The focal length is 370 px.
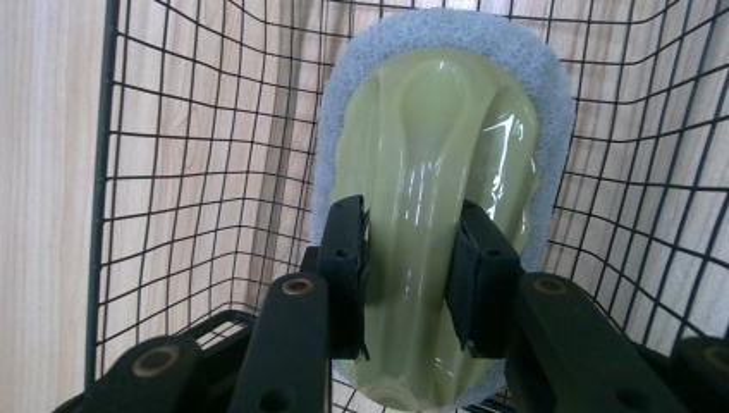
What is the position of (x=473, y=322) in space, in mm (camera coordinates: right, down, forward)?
(23, 24, 78)

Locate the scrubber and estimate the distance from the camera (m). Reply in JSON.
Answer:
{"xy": [439, 172], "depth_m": 0.086}

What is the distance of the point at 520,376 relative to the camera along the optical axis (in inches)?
2.70

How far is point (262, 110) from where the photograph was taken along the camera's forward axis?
0.570 ft

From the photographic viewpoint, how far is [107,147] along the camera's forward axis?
10.2 cm

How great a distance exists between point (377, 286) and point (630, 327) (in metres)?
0.115

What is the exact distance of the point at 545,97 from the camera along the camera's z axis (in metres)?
0.097

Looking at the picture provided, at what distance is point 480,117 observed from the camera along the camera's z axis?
8.7 centimetres

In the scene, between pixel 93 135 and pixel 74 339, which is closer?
pixel 93 135

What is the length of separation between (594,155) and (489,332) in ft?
0.305

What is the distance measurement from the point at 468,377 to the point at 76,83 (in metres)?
0.250

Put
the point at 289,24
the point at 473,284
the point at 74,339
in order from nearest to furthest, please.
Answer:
the point at 473,284, the point at 289,24, the point at 74,339

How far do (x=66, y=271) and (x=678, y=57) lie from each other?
1.064 ft

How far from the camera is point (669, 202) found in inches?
5.21

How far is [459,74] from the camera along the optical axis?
0.089m

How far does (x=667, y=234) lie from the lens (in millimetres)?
134

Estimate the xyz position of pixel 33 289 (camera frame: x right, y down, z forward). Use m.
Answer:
(-0.218, 0.055, 0.243)

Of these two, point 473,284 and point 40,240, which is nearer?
point 473,284
